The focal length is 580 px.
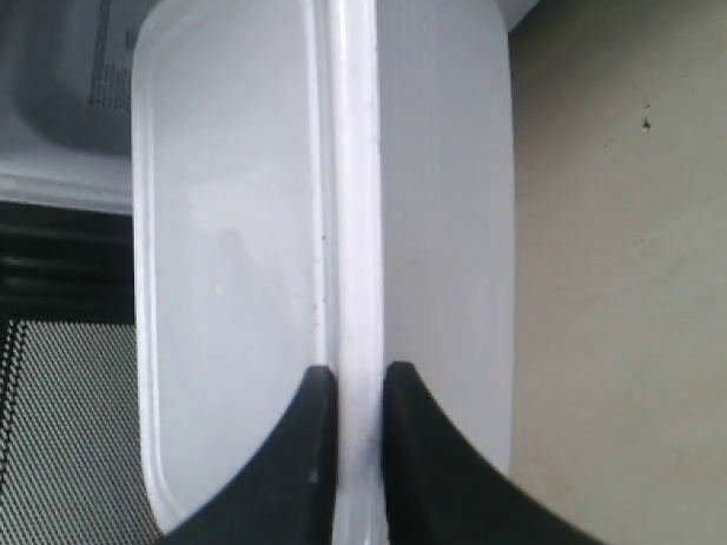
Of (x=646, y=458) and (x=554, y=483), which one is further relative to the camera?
(x=554, y=483)

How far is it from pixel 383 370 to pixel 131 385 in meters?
0.229

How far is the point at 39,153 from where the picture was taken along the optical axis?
0.311 m

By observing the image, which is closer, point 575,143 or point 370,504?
point 370,504

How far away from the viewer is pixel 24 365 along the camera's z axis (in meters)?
0.285

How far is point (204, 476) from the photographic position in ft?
0.631

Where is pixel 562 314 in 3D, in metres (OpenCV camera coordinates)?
(0.073, 0.015, 0.216)

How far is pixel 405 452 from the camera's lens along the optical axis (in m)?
0.084

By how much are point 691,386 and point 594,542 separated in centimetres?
12.8

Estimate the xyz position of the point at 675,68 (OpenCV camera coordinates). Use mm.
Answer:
(97, -64, 182)

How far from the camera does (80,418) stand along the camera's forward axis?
28.4cm

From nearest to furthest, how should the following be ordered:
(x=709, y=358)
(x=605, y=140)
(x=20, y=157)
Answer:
(x=709, y=358)
(x=605, y=140)
(x=20, y=157)

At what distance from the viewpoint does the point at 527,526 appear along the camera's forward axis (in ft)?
0.213

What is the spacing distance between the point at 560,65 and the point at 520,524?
0.204 m

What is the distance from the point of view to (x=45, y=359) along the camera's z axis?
0.290 m

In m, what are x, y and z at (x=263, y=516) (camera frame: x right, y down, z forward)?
(-0.011, 0.028, 0.068)

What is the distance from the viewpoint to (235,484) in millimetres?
76

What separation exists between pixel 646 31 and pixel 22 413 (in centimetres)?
30.4

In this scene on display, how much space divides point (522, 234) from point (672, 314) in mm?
74

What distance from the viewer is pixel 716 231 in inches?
6.54

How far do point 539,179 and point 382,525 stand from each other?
16.3 centimetres

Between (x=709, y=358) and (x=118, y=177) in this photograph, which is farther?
(x=118, y=177)

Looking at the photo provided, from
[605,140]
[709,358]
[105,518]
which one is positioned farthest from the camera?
[105,518]
